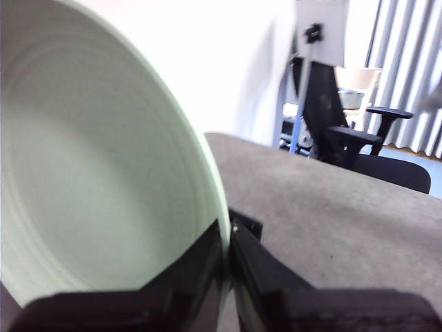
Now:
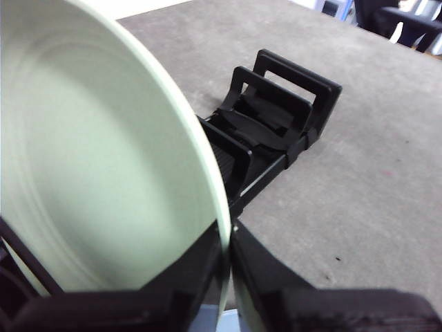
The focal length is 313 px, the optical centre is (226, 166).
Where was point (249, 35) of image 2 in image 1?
hidden
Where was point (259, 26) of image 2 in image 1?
hidden
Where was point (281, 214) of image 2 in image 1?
out of view
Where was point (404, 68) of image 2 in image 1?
[334, 187]
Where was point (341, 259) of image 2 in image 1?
out of view
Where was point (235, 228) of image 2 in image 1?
on the gripper
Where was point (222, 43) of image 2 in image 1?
hidden
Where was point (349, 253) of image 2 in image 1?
out of view
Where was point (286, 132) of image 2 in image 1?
hidden
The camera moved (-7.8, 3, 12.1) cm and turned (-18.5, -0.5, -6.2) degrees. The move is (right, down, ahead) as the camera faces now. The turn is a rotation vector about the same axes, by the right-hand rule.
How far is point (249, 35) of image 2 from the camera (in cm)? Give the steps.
In image 1: hidden, so can't triangulate
Depth ~ 64.4 cm
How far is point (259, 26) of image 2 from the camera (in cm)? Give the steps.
In image 1: hidden, so can't triangulate
Depth ~ 68.4 cm
